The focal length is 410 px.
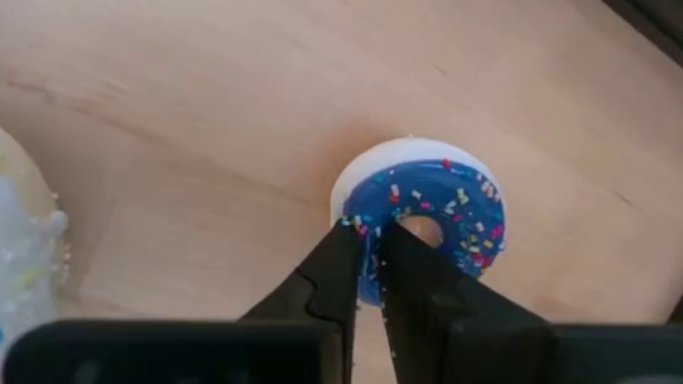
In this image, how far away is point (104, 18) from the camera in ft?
0.31

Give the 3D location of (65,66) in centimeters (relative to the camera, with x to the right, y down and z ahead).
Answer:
(-6.6, -3.0, 9.4)

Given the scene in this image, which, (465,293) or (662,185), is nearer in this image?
(465,293)

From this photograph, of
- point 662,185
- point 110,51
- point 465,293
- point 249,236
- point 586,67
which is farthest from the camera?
point 662,185

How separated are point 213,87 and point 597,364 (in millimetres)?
99

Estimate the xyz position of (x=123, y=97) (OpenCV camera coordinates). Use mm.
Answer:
(-55, -24, 100)

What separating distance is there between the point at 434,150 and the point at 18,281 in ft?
0.33

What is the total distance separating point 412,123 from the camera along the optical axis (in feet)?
0.42

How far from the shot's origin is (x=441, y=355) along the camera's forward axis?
0.07m

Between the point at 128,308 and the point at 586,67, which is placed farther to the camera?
the point at 586,67

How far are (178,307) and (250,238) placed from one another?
29mm

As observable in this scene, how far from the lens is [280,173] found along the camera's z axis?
0.387ft

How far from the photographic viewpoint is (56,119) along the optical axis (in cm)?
9.6

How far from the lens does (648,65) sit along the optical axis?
0.495 feet

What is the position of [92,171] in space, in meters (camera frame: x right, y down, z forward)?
(-0.064, -0.005, 0.102)

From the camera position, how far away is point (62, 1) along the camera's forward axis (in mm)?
91

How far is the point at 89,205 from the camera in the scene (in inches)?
4.09

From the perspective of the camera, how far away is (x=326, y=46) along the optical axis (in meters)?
0.11

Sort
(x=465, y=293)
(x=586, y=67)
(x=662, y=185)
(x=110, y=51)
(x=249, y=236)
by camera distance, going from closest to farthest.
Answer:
1. (x=465, y=293)
2. (x=110, y=51)
3. (x=249, y=236)
4. (x=586, y=67)
5. (x=662, y=185)

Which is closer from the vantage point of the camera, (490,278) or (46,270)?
(46,270)

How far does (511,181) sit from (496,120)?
2.3 cm

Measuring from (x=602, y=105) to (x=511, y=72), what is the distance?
0.140ft

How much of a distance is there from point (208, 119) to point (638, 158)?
6.31 inches
